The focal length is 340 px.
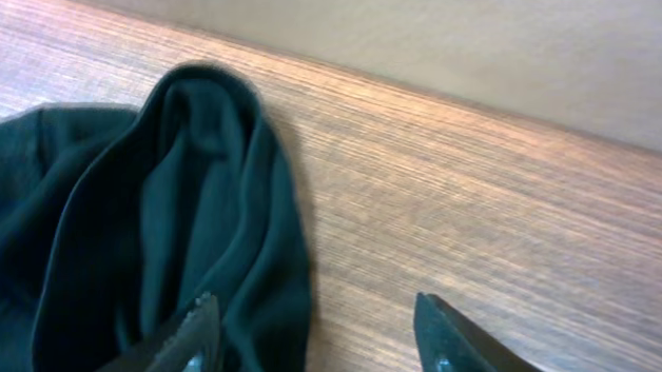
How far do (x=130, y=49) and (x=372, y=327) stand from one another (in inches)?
7.03

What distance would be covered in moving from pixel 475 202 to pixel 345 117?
7.1 cm

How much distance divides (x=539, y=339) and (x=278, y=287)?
10.2cm

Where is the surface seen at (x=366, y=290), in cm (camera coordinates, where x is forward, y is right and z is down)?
(13.6, 1.4, 4.1)

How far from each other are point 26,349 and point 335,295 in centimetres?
11.1

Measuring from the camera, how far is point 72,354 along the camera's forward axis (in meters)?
0.113

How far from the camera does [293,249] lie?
0.436 ft

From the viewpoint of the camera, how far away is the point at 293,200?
0.457 feet

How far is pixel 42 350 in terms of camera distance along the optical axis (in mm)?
109

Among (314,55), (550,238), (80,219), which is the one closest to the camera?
(80,219)

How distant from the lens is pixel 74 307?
0.378 ft

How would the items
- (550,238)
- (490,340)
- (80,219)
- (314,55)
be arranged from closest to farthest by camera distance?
(490,340), (80,219), (550,238), (314,55)

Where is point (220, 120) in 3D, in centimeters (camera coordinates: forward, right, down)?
(14.7, -4.8, -2.8)

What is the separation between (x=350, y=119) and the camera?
164 mm

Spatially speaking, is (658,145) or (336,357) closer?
(336,357)

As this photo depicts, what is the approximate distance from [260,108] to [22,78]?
0.415ft

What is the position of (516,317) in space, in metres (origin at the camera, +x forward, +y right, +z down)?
(0.135, 0.073, 0.052)

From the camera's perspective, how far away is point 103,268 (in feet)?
0.404

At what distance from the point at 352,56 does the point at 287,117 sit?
4.2cm

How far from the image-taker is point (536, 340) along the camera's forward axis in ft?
0.434

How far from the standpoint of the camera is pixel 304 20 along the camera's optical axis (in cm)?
14.8

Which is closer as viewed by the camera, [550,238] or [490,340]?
[490,340]

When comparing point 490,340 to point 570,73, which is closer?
point 490,340
